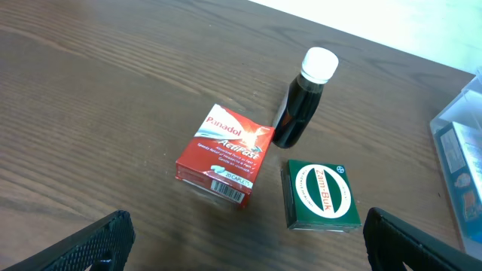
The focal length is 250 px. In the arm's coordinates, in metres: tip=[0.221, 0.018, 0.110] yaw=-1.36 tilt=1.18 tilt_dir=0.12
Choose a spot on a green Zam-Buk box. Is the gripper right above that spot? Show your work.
Green Zam-Buk box: pixel (320, 208)
Going straight down, the gripper lands: below the image
Offset right in the image ~ 0.094 m
Offset up in the image ~ 0.059 m
Image right, in the arm's axes = (cos(yaw), sin(yaw)) = (cos(-1.36), sin(-1.36)) = (0.209, -0.978)
Image up, in the arm's axes = (-sin(yaw), cos(yaw)) = (0.978, 0.209)
Move = offset right * image right + offset up * image up = 0.094 * (0.209, -0.978) + 0.059 * (0.978, 0.209) = (0.077, -0.080) m
Goal = tip + move = (0.221, 0.018) + (0.077, -0.080) = (0.298, -0.062) m
Distance to move = sqrt(0.077**2 + (-0.080)**2) = 0.111 m
Lined up (within 0.02 m)? 0.111 >= 0.02, so no
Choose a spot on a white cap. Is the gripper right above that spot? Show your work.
White cap: pixel (320, 61)
Going straight down, the gripper lands: below the image
Offset right in the image ~ 0.074 m
Offset up in the image ~ 0.158 m
Image right, in the arm's axes = (cos(yaw), sin(yaw)) = (cos(-1.36), sin(-1.36)) = (0.209, -0.978)
Image up, in the arm's axes = (-sin(yaw), cos(yaw)) = (0.978, 0.209)
Move = offset right * image right + offset up * image up = 0.074 * (0.209, -0.978) + 0.158 * (0.978, 0.209) = (0.170, -0.039) m
Goal = tip + move = (0.221, 0.018) + (0.170, -0.039) = (0.391, -0.021) m
Distance to move = sqrt(0.170**2 + (-0.039)**2) = 0.174 m
Lined up (within 0.02 m)? 0.174 >= 0.02, so no
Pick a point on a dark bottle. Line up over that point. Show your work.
Dark bottle: pixel (300, 102)
Going straight down, the gripper lands: below the image
Offset right in the image ~ 0.069 m
Offset up in the image ~ 0.147 m
Image right, in the arm's axes = (cos(yaw), sin(yaw)) = (cos(-1.36), sin(-1.36)) = (0.209, -0.978)
Image up, in the arm's axes = (-sin(yaw), cos(yaw)) = (0.978, 0.209)
Move = offset right * image right + offset up * image up = 0.069 * (0.209, -0.978) + 0.147 * (0.978, 0.209) = (0.158, -0.037) m
Goal = tip + move = (0.221, 0.018) + (0.158, -0.037) = (0.379, -0.019) m
Distance to move = sqrt(0.158**2 + (-0.037)**2) = 0.162 m
Lined up before the move (within 0.02 m)? 0.162 >= 0.02, so no
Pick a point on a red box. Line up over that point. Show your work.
Red box: pixel (220, 161)
Going straight down, the gripper lands: below the image
Offset right in the image ~ 0.000 m
Offset up in the image ~ 0.092 m
Image right, in the arm's axes = (cos(yaw), sin(yaw)) = (cos(-1.36), sin(-1.36)) = (0.209, -0.978)
Image up, in the arm's axes = (-sin(yaw), cos(yaw)) = (0.978, 0.209)
Move = offset right * image right + offset up * image up = 0.000 * (0.209, -0.978) + 0.092 * (0.978, 0.209) = (0.090, 0.019) m
Goal = tip + move = (0.221, 0.018) + (0.090, 0.019) = (0.311, 0.037) m
Distance to move = sqrt(0.090**2 + 0.019**2) = 0.092 m
Lined up before the move (within 0.02 m)? 0.092 >= 0.02, so no
